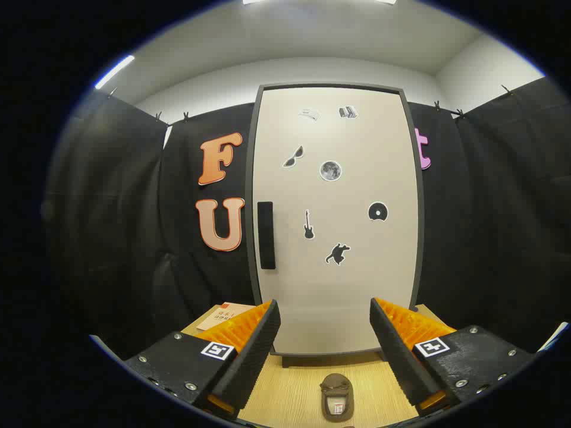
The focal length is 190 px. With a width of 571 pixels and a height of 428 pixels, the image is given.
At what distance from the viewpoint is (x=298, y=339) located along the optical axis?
39.0cm

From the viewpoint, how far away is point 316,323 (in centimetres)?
38.3

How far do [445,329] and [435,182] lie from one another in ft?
3.634

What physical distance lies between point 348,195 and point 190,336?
372 mm

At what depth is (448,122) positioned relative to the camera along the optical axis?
807 millimetres

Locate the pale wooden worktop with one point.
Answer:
(293,403)

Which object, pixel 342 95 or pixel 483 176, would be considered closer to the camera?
pixel 342 95

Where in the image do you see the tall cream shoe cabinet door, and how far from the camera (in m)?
(338, 220), 0.379 m

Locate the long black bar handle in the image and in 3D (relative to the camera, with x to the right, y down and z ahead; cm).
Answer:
[266,235], at (-3.9, 4.7, 38.3)

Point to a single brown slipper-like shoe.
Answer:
(337, 397)

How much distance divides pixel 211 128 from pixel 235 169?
1.330 ft

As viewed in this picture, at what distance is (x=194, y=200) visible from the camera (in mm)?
1040

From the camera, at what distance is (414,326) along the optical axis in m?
0.075

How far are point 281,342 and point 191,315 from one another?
3.095 ft

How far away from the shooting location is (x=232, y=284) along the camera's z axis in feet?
3.271

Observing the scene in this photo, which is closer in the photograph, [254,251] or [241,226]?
[254,251]

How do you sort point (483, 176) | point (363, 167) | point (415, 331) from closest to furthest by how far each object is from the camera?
1. point (415, 331)
2. point (363, 167)
3. point (483, 176)

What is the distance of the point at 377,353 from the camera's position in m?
0.416

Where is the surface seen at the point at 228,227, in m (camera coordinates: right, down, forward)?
(-0.306, 0.081, 1.000)

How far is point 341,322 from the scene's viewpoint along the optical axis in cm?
37.4

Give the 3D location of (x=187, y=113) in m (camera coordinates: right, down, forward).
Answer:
(-0.778, -0.847, 1.126)

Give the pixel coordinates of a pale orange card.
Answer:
(225, 315)
